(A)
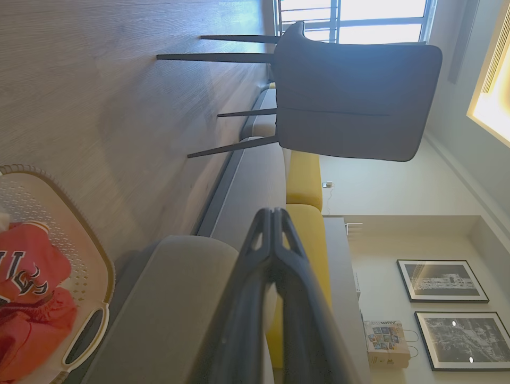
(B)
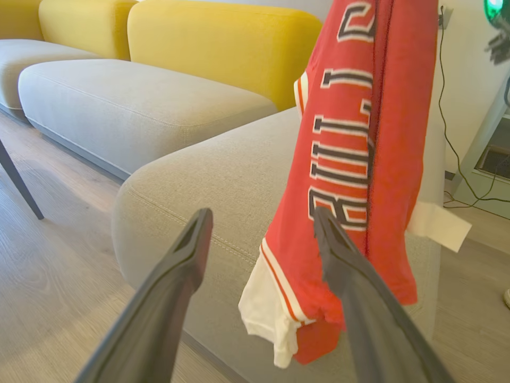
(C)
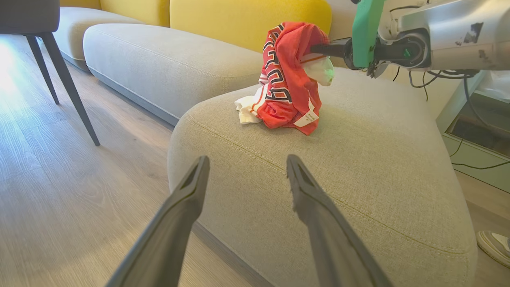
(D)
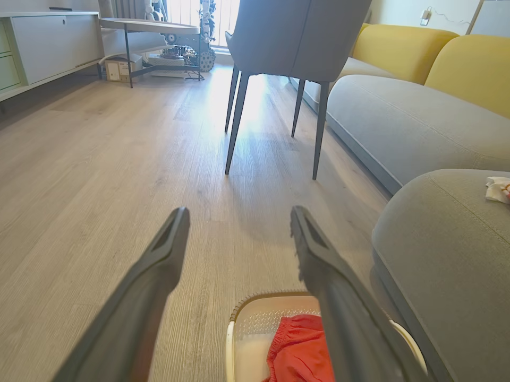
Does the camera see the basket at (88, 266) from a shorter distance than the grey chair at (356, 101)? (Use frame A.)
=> yes
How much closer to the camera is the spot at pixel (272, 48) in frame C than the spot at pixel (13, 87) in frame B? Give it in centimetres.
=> 100.3
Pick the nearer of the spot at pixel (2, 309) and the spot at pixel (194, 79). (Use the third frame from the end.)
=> spot at pixel (2, 309)
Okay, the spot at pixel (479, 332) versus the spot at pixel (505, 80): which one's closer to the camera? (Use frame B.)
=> spot at pixel (479, 332)
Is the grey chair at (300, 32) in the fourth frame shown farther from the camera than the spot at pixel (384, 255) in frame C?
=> yes
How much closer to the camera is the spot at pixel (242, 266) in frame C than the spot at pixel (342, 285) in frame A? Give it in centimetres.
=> 130.9
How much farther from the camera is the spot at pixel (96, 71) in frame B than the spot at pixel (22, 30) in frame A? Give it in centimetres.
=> 59.2
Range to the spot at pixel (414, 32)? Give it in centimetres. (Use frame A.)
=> 315.8
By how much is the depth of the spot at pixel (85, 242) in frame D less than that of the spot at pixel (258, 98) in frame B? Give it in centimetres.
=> 29.2
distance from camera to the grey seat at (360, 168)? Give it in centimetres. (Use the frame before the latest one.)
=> 29.5
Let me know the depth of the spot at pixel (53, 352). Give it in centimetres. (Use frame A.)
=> 41.3
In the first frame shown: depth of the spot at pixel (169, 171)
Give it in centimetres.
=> 97.6
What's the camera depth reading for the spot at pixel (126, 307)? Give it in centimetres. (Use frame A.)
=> 57.1
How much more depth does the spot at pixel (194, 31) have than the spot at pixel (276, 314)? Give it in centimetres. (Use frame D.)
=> 156.4
